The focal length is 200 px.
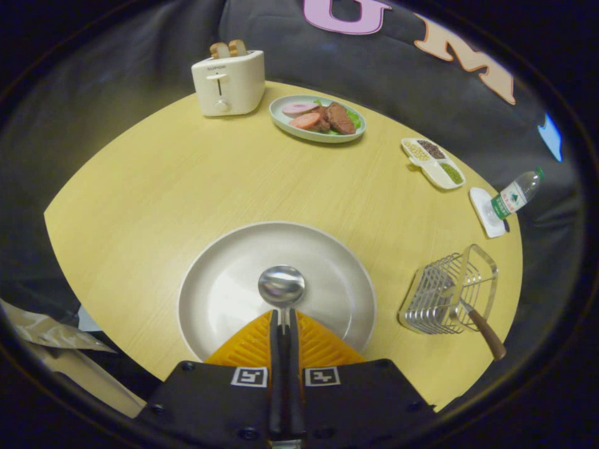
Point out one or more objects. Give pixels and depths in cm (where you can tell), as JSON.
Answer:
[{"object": "white plate", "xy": [223, 274], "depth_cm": 21.2}, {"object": "wire cutlery holder", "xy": [447, 293]}, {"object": "white toaster", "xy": [228, 82]}, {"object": "brown wooden handle", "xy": [486, 335]}, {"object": "spoon", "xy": [281, 286], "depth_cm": 20.3}, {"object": "round wooden table", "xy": [163, 181], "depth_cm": 28.5}]

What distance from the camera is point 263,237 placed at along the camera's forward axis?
23.5 cm

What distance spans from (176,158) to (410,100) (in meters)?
0.636

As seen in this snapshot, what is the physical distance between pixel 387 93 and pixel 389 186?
1.357ft

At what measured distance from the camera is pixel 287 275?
21.0 centimetres

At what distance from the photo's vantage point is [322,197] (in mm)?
300

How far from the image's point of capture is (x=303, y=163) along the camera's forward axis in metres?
0.330

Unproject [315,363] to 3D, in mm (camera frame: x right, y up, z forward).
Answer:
(9, -77, 76)

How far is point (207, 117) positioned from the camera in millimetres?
382

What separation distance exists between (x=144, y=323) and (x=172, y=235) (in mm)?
147

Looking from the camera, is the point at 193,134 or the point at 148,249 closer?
the point at 148,249

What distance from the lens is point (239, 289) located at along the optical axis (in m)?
0.207

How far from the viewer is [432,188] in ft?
1.137

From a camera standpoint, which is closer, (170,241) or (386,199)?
(170,241)

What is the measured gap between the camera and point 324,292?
0.722 ft

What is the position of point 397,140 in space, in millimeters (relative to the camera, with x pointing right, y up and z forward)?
(237, 232, 413)

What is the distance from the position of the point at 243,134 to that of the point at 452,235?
17.81 inches

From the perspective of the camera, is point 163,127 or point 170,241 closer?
point 170,241
